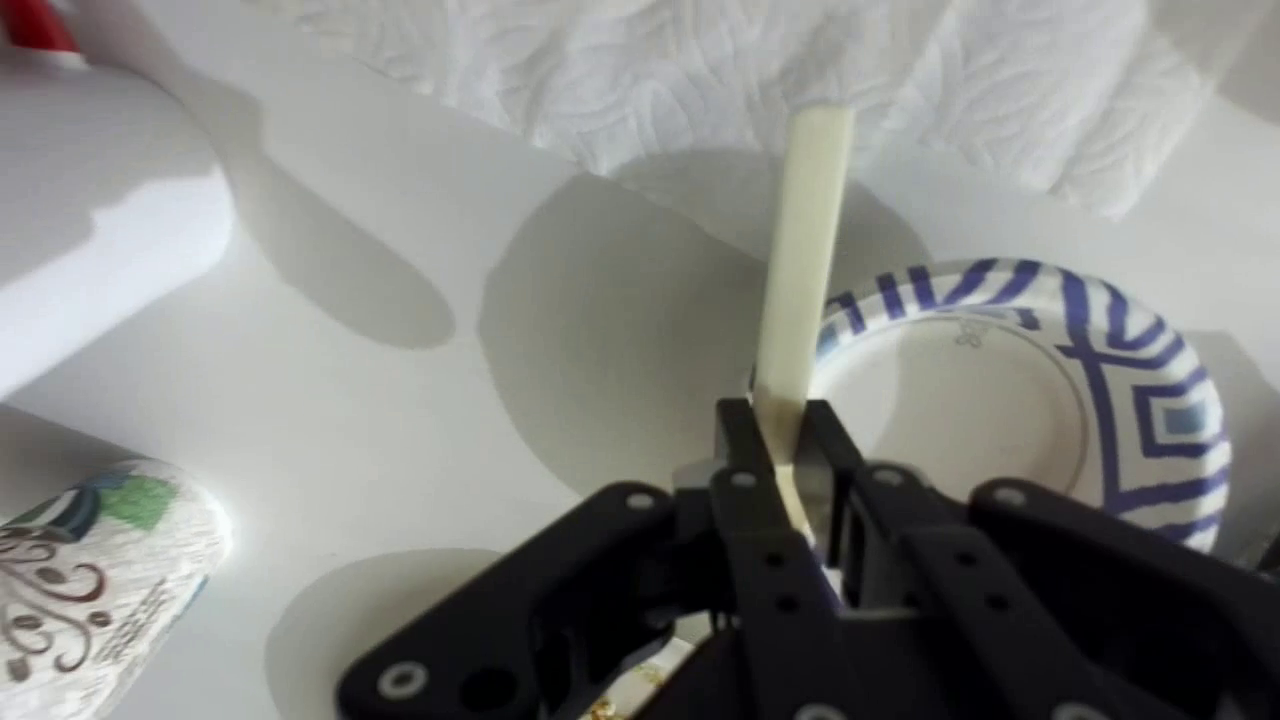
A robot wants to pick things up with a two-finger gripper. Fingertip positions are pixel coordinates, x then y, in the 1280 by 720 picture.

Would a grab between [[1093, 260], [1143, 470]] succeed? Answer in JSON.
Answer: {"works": false, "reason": "too_narrow"}

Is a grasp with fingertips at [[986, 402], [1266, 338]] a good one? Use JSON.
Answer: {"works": true}

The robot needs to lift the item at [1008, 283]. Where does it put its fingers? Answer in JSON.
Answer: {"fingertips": [[1012, 367], [1144, 247]]}

